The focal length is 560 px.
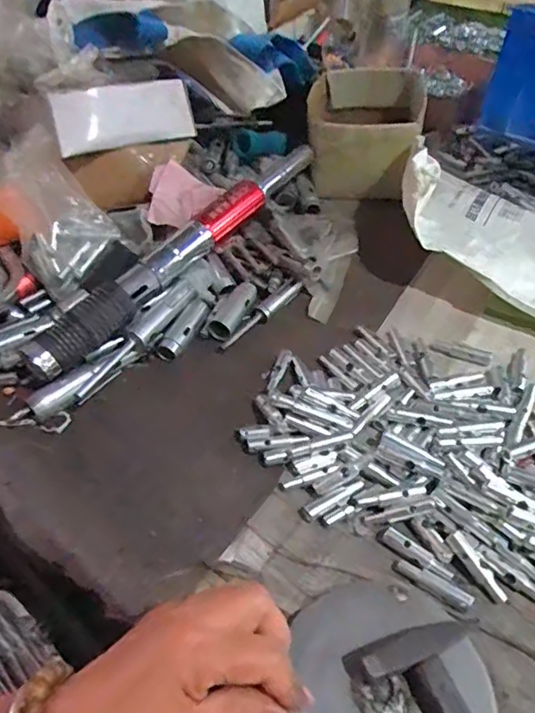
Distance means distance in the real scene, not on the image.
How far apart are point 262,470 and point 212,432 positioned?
57 millimetres

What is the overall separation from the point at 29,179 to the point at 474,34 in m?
0.910

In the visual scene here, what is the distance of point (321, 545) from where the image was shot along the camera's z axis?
39.7cm

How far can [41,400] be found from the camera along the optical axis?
0.478 meters

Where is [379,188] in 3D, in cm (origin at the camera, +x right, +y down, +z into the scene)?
(13.5, -20.3, 67.1)

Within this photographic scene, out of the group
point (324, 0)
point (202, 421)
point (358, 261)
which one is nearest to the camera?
point (202, 421)

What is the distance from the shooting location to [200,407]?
0.491m

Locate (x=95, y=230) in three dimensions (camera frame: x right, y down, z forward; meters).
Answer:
(-0.175, -0.128, 0.566)

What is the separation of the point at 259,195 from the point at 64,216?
204mm

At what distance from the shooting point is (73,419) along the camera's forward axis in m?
0.486

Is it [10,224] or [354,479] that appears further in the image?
[10,224]

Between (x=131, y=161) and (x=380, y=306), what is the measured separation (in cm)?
31.1

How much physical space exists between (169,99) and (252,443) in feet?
1.272

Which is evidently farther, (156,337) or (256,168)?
(256,168)

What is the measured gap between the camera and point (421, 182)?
0.537 metres

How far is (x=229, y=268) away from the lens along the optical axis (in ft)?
1.940

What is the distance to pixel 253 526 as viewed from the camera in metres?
0.410

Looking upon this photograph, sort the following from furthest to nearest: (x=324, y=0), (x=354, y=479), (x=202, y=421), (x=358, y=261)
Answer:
(x=324, y=0), (x=358, y=261), (x=202, y=421), (x=354, y=479)

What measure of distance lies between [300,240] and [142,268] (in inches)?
7.13

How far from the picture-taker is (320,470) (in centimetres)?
43.3

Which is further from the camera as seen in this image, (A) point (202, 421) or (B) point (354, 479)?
(A) point (202, 421)

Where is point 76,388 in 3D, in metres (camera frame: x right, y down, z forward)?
(-0.167, 0.028, 0.485)

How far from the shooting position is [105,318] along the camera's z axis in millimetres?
509
